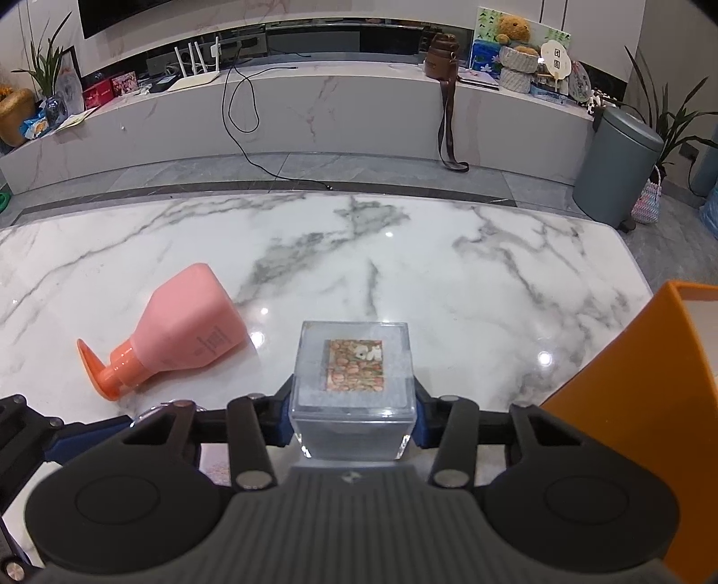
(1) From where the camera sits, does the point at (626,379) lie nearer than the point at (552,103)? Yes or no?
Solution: yes
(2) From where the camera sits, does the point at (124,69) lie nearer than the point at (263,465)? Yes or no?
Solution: no
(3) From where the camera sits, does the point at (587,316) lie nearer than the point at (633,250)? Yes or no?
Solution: yes
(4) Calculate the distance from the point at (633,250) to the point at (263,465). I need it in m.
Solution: 1.299
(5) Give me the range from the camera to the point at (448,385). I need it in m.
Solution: 0.179
